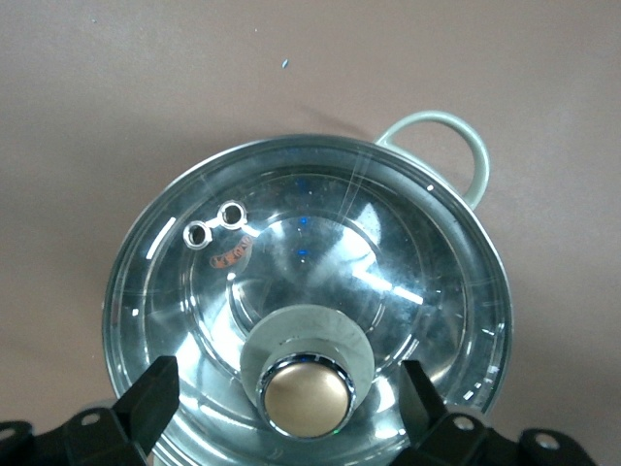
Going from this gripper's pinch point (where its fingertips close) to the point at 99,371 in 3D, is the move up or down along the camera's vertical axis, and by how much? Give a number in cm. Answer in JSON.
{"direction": "down", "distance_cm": 7.2}

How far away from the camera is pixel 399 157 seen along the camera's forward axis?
0.198 metres

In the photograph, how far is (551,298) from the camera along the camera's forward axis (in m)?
0.366

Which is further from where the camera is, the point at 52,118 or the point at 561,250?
the point at 561,250

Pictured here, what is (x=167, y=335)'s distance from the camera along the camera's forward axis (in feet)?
0.778

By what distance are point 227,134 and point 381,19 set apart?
0.533ft

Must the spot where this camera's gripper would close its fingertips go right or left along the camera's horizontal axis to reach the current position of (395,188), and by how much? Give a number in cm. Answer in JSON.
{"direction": "right", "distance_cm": 5.6}

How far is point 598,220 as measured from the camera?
352mm

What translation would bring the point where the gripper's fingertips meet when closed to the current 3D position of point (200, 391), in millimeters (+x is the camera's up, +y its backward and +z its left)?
(-36, -74, 62)

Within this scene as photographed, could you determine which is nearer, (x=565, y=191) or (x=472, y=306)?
(x=472, y=306)

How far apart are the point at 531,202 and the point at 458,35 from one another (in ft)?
0.534

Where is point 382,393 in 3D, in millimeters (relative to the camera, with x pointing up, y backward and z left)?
(-99, -237, -44)

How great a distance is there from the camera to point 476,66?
1.058 feet

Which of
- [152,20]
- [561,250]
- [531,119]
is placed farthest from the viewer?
[561,250]

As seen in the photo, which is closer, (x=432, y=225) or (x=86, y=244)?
(x=432, y=225)

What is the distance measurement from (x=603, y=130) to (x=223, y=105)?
1.113 feet

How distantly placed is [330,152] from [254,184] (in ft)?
0.154

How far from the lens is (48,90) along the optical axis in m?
0.319

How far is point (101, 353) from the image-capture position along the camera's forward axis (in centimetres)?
36.9

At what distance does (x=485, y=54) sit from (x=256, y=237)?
25.1 centimetres

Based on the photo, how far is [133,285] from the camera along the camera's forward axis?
0.704 feet

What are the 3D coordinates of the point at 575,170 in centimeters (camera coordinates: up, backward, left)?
(6.1, -34.2, -24.1)

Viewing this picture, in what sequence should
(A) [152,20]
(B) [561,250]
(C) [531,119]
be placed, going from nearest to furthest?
(A) [152,20] < (C) [531,119] < (B) [561,250]

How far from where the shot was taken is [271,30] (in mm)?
313

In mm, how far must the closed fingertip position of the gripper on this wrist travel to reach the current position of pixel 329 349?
21

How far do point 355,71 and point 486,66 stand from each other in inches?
4.48

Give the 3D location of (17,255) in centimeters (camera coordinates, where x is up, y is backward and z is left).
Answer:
(-1.7, -34.7, 27.5)
